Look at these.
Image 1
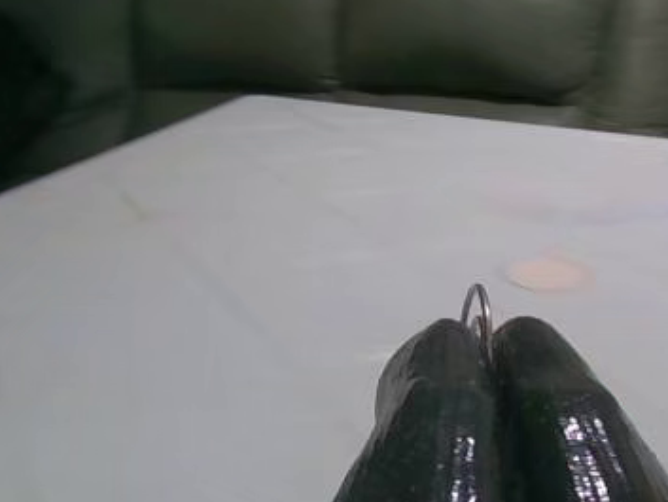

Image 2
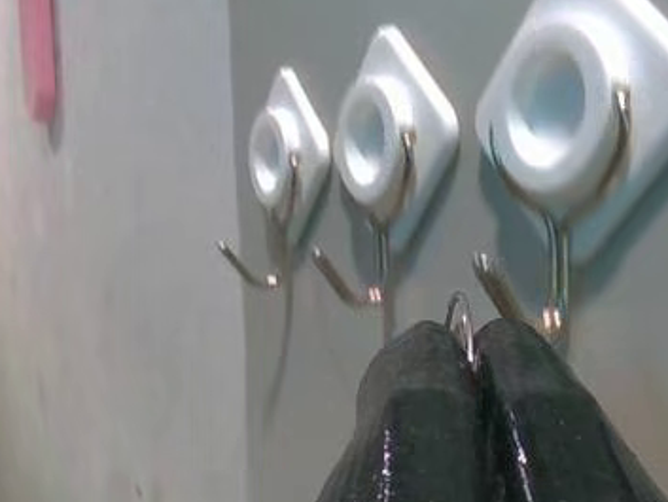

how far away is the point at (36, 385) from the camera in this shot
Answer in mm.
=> 846 mm from the camera.
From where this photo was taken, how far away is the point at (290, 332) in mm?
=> Somewhere near 241 mm.
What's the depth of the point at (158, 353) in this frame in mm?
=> Roughly 396 mm.
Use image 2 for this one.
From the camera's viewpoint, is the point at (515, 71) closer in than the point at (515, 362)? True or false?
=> False.
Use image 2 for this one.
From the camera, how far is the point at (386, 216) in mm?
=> Somewhere near 183 mm.
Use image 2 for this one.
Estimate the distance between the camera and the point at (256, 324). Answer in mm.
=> Depth: 268 mm.
